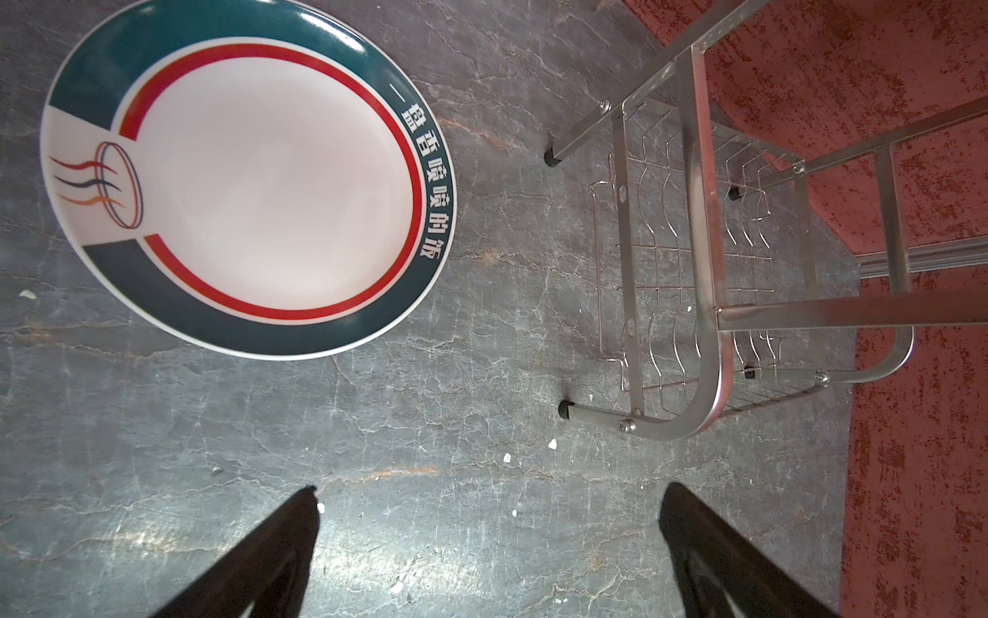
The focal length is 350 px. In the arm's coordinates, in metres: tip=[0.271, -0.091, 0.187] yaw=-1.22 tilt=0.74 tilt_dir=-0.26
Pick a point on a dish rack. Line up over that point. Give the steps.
Dish rack: pixel (670, 340)
Going straight down, the gripper lands at: (377, 408)
Error right in the picture ≈ 0.327 m
Error up in the picture ≈ 0.050 m
Picture right, in the arm's axes = (cos(yaw), sin(yaw)) = (cos(-1.22), sin(-1.22)) = (0.344, -0.939)
Picture up, in the arm's axes = (-sin(yaw), cos(yaw)) = (0.939, 0.344)
Move = error right × picture right + error up × picture up = 0.327 × (0.344, -0.939) + 0.050 × (0.939, 0.344) = (0.159, -0.290) m
New position = tip + move = (0.271, -0.091) + (0.159, -0.290) = (0.430, -0.381) m
Length of the move = √(0.159² + (-0.290)²) = 0.331 m
Lined up before the move (within 0.02 m)? 0.331 ≥ 0.02, so no
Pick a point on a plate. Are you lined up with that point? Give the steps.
Plate: pixel (248, 168)
Going straight down, the gripper lands at: (377, 408)
Error right in the picture ≈ -0.083 m
Error up in the picture ≈ 0.138 m
Picture right, in the arm's axes = (cos(yaw), sin(yaw)) = (cos(-1.22), sin(-1.22)) = (0.344, -0.939)
Picture up, in the arm's axes = (-sin(yaw), cos(yaw)) = (0.939, 0.344)
Move = error right × picture right + error up × picture up = -0.083 × (0.344, -0.939) + 0.138 × (0.939, 0.344) = (0.101, 0.125) m
New position = tip + move = (0.271, -0.091) + (0.101, 0.125) = (0.372, 0.034) m
Length of the move = √(0.101² + 0.125²) = 0.161 m
Lined up (within 0.02 m)? 0.161 ≥ 0.02, so no
